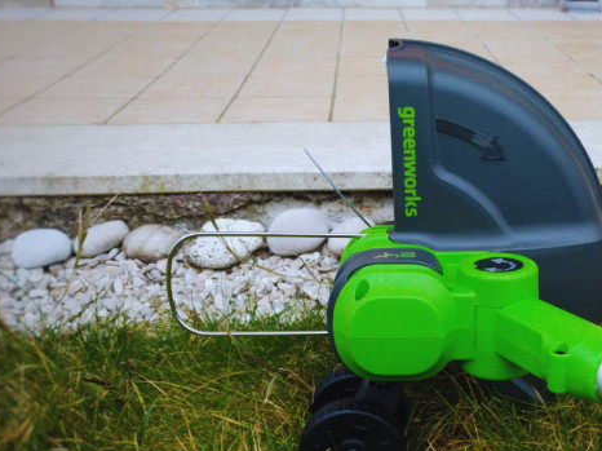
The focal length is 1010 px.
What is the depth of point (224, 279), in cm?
105.2
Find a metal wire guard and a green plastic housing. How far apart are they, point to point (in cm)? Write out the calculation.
Metal wire guard: pixel (235, 234), depth ≈ 74.8 cm
Green plastic housing: pixel (461, 322), depth ≈ 72.8 cm
Difference in the image plane ≈ 17.9 cm
Depth difference = 74.8 − 72.8 = 2.0 cm
Total distance = √(difference in the image plane² + depth difference²) = √(17.9² + 2.0²) = 18.0 cm
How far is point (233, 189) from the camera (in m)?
1.06
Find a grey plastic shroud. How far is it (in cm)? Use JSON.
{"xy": [495, 172], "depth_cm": 76.2}
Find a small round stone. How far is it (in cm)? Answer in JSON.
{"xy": [299, 228], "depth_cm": 105.6}
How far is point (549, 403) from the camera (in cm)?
82.3
